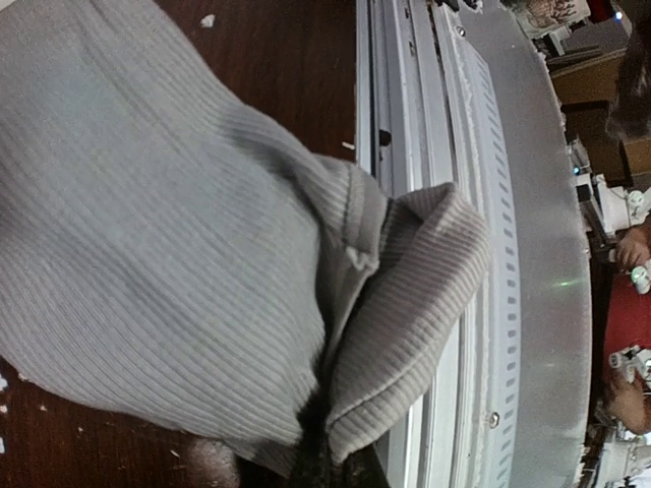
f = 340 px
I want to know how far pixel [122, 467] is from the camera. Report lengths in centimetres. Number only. 6.0
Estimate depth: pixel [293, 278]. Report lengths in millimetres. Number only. 73
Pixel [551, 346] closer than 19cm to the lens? no
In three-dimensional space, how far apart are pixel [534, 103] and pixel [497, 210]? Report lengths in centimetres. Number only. 29.5
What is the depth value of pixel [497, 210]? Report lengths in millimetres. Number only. 206
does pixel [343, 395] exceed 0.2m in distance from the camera no
